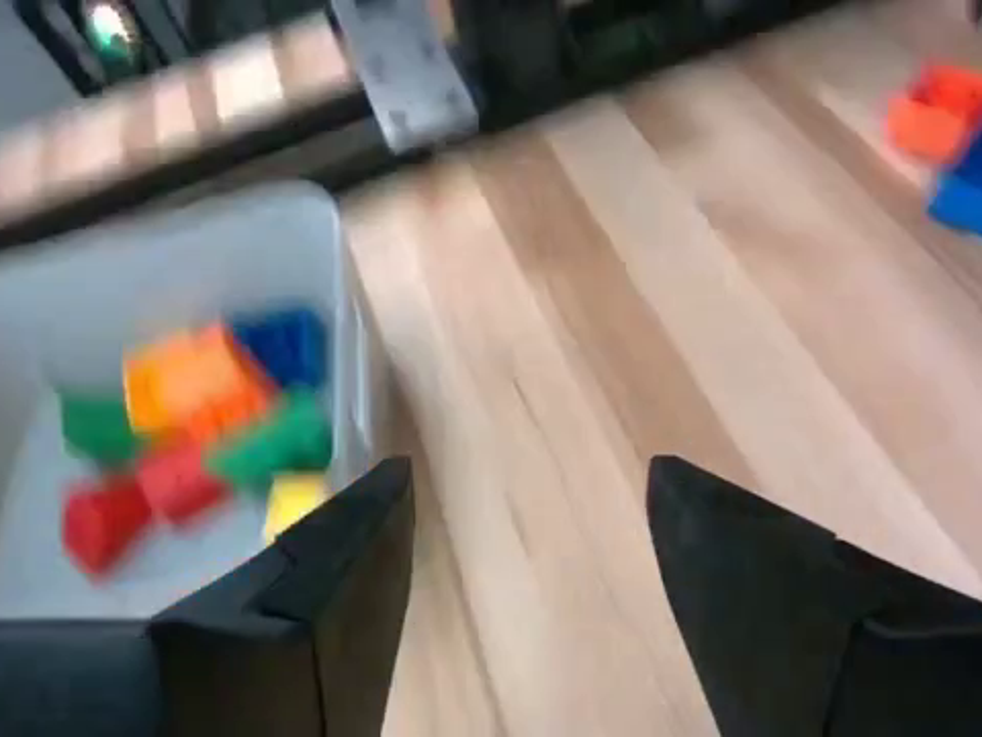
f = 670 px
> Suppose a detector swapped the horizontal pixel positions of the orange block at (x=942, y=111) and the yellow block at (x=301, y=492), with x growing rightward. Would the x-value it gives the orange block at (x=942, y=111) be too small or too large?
Too small.
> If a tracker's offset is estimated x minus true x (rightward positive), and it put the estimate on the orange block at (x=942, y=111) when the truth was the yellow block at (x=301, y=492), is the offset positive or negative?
Positive.
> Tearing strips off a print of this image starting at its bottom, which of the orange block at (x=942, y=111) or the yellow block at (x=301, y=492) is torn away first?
The yellow block.
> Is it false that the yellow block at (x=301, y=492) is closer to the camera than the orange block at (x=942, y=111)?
No.
